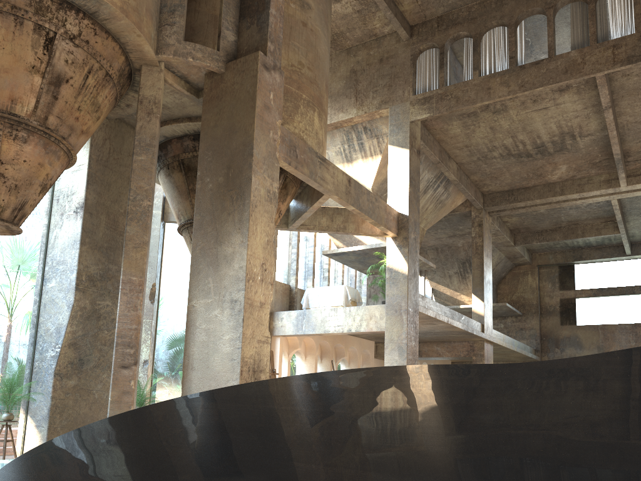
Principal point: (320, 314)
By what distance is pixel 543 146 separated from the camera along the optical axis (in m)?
16.8

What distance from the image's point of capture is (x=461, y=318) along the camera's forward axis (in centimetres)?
1795

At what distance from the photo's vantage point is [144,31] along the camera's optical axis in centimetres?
765

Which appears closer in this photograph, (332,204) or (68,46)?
(68,46)

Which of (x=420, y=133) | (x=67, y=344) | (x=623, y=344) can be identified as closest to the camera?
(x=67, y=344)

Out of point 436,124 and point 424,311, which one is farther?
point 436,124

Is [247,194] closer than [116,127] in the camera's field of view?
Yes

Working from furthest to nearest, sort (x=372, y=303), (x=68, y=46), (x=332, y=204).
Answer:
(x=372, y=303) → (x=332, y=204) → (x=68, y=46)

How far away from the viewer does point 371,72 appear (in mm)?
15329

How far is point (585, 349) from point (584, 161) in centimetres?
1195

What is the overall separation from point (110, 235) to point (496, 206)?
14913 millimetres

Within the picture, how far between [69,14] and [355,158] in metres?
10.2

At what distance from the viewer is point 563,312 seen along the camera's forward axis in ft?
90.0

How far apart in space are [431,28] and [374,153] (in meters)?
3.51

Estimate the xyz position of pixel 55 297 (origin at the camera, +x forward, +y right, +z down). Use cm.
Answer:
(948, -457, -30)

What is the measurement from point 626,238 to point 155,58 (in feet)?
71.9

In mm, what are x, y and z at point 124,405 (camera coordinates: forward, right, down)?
(7504, -2677, 1235)

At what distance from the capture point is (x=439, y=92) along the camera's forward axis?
46.2 feet

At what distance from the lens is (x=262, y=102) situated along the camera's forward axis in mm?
8036

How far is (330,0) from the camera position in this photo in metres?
12.2

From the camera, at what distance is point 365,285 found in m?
21.6

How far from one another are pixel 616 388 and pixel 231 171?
766cm

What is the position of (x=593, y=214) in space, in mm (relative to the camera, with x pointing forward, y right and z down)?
(22332, 11092, -4075)
